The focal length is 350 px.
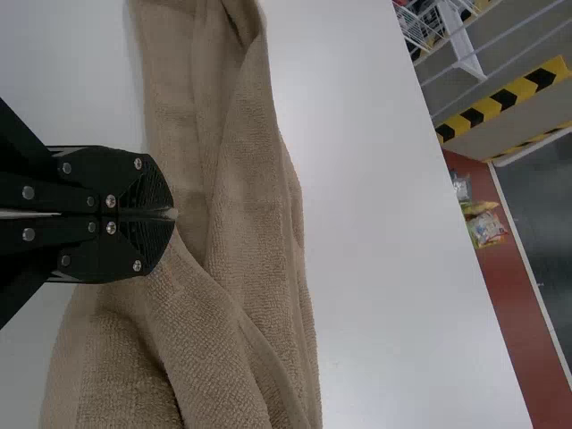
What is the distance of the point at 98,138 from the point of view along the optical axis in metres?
0.250

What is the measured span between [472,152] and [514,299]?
105.9cm

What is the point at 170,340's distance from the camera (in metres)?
0.194

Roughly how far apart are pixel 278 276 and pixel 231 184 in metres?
0.082

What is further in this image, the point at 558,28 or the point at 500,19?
the point at 500,19

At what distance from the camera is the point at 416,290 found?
39.1 centimetres

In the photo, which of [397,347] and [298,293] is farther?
[397,347]

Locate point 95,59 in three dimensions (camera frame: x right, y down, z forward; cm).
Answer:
(-15.0, -11.8, 26.8)

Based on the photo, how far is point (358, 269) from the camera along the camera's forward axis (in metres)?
0.354

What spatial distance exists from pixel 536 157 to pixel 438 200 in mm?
4103

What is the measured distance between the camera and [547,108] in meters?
2.112

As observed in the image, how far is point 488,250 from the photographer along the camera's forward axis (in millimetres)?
2319

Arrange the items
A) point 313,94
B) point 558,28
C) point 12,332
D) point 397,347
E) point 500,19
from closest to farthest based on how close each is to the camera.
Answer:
1. point 12,332
2. point 397,347
3. point 313,94
4. point 558,28
5. point 500,19

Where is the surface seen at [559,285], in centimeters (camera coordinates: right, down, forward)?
(219.3, 59.9, 284.4)

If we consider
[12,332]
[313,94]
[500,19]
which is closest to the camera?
[12,332]

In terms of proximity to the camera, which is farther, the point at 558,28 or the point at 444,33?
the point at 444,33

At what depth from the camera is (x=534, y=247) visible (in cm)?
281.2

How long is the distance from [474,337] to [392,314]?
0.141m

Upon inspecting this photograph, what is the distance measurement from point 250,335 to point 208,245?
72 mm

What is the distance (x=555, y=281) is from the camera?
283.0 centimetres

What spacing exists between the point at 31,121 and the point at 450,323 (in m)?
0.441

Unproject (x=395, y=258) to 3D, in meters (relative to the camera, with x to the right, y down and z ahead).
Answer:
(0.117, 0.052, 0.391)

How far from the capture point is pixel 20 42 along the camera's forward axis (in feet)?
0.795
